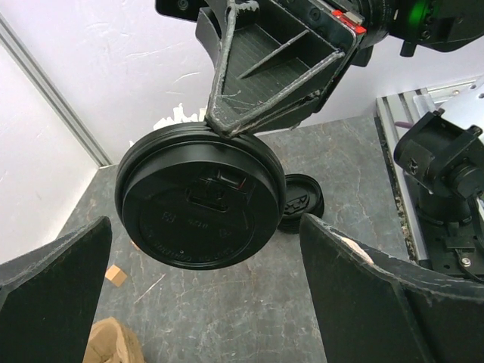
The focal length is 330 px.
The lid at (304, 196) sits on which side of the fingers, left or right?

right

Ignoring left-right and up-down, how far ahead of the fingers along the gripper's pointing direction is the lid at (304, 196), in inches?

approximately 8.9 in

